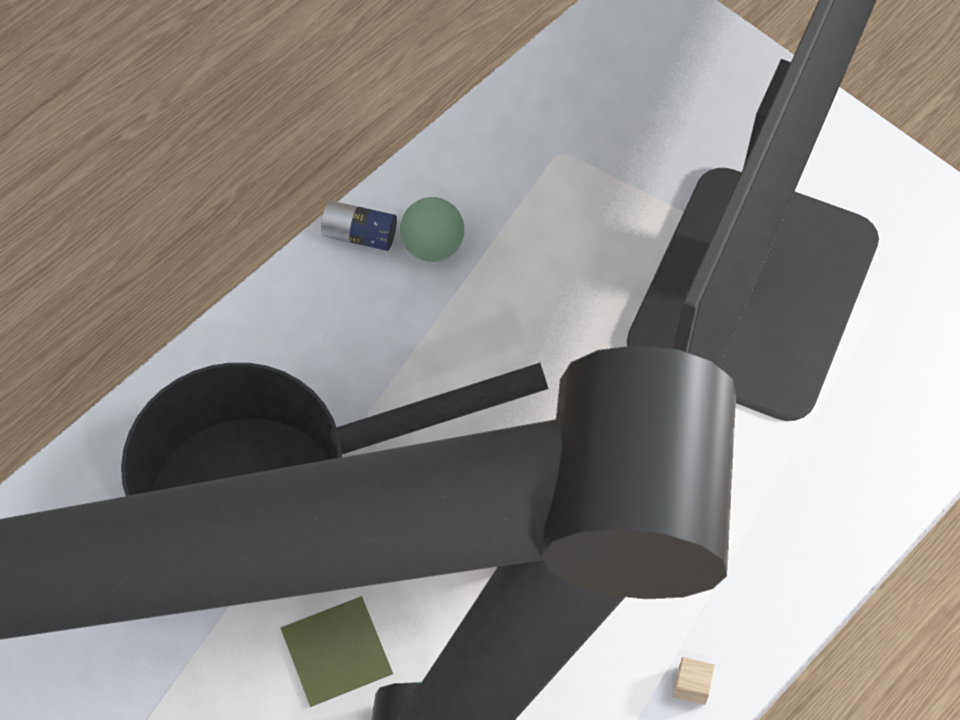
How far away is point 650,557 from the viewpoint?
666mm

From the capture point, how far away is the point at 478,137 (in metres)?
1.58

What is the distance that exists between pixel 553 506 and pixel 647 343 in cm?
80.2

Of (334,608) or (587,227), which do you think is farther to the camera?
(587,227)

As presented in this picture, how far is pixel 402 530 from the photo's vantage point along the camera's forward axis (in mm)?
704

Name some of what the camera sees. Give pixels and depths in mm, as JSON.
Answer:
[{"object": "battery", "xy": [358, 225], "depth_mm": 1497}, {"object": "monitor", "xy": [802, 253], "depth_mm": 1507}]

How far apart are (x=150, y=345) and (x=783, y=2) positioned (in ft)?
3.36

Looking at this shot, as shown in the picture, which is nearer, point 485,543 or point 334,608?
point 485,543

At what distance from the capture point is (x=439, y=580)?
1374 millimetres

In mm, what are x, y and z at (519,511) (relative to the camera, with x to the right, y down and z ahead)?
(16, 61, 685)

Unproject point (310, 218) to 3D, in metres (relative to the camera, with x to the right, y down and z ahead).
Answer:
(-0.226, -0.189, 2.283)

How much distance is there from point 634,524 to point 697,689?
69.6 centimetres

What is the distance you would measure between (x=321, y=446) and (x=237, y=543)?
2.257ft

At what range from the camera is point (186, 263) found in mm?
2249

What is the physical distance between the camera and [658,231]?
1530 mm

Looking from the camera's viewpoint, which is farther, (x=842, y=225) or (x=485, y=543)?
(x=842, y=225)

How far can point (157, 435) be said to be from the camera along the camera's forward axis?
138.0 cm

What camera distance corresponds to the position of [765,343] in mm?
1465
